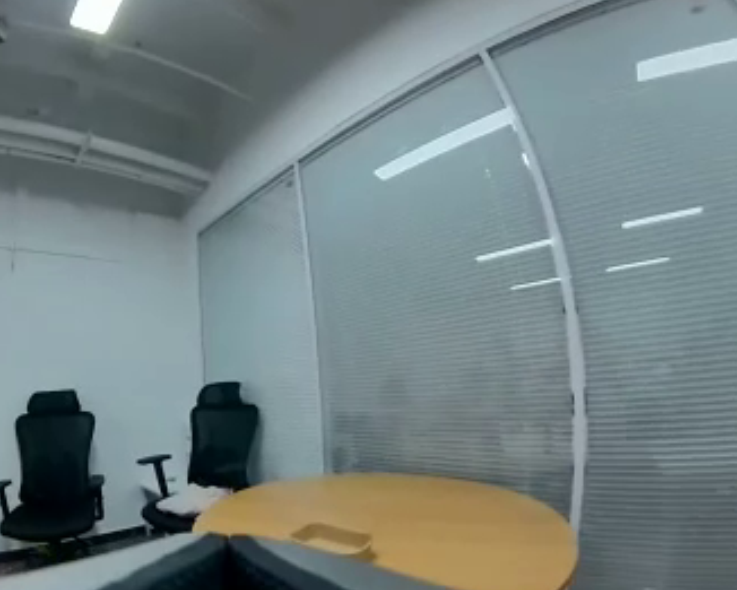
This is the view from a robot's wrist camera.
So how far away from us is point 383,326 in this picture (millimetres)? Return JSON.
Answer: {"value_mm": 1573}
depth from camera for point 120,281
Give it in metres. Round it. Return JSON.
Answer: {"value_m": 2.10}
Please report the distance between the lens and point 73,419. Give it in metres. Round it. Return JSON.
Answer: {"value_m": 1.44}
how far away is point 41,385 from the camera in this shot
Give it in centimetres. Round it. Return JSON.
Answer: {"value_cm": 143}
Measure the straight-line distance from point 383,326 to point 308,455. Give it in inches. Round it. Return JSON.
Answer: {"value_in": 31}
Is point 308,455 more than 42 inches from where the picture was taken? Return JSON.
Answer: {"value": true}
